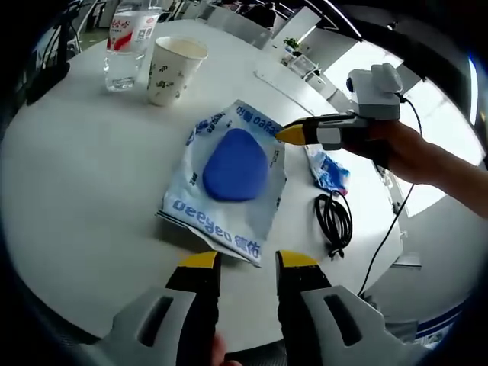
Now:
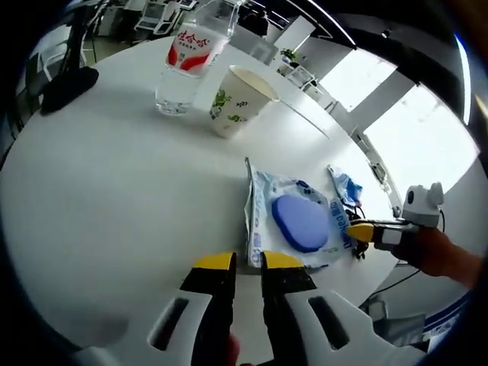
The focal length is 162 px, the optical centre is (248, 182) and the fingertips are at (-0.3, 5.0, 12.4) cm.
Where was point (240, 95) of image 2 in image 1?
[162, 61]
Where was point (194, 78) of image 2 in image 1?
[128, 54]
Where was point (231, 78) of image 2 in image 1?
[156, 49]
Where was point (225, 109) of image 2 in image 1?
[153, 77]
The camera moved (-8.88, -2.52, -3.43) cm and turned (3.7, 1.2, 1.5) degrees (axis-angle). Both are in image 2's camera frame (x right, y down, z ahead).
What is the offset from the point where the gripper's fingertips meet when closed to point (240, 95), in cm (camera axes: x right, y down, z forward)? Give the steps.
Match in image 1: (162, 61)
Lens distortion: too large to triangulate
Depth ≈ 15.4 cm
Right of the camera ≈ -0.9 cm
Down from the camera ≈ -9.2 cm
Offset = (right, down, depth) − fingertips = (-0.9, -9.2, 15.4) − (-0.3, 5.0, 12.4) = (-0.6, -14.2, 3.0) cm
Between the fingers? no
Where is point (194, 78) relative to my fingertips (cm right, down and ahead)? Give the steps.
Match in image 1: (128, 54)
Lens distortion: too large to triangulate
Depth ≈ 13.6 cm
Right of the camera ≈ -5.6 cm
Down from the camera ≈ -10.8 cm
Offset = (right, down, depth) − fingertips = (-5.6, -10.8, 13.6) − (-0.3, 5.0, 12.4) = (-5.3, -15.8, 1.2) cm
Between the fingers? no
